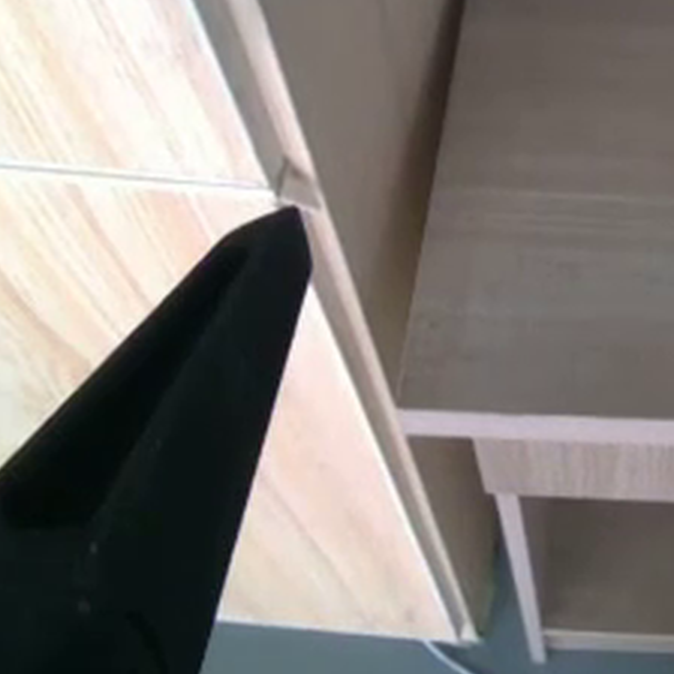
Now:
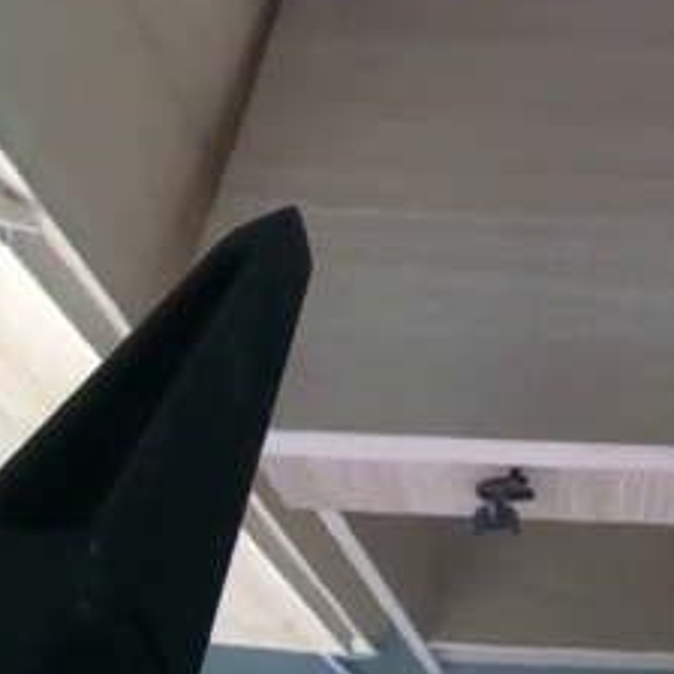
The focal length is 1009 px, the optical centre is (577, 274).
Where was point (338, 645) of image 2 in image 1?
[451, 632]
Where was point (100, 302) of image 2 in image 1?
[344, 287]
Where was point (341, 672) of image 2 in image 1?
[443, 659]
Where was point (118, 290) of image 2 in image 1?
[357, 275]
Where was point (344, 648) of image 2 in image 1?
[455, 635]
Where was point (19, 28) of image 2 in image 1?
[315, 7]
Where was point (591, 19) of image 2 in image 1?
out of view
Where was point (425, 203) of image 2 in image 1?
[646, 188]
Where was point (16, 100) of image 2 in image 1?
[311, 80]
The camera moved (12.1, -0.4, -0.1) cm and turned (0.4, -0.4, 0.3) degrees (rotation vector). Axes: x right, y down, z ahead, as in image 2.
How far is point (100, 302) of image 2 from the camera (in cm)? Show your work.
Match in image 1: (344, 287)
Lens distortion: small
Corrected for the turn = (344, 287) rotated by (-0.4, 0.4, -0.3) degrees = (351, 295)
Parallax in x = 351 - 100 = 251 px
Pixels from centre = 351 - 577 = -226 px
Depth = (focal length * move right - pixels from centre * move ahead) / parallax = (1009 * 12.1 - (-226) * (-0.1)) / 251 = (12208.9 - 22.6) / 251 = 12186.3 / 251 = 48.6 cm
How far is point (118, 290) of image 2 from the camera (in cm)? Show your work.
Match in image 1: (357, 275)
Lens distortion: small
Corrected for the turn = (357, 275) rotated by (-0.4, 0.4, -0.3) degrees = (364, 283)
Parallax in x = 364 - 118 = 246 px
Pixels from centre = 364 - 577 = -213 px
Depth = (focal length * move right - pixels from centre * move ahead) / parallax = (1009 * 12.1 - (-213) * (-0.1)) / 246 = (12208.9 - 21.3) / 246 = 12187.6 / 246 = 49.5 cm
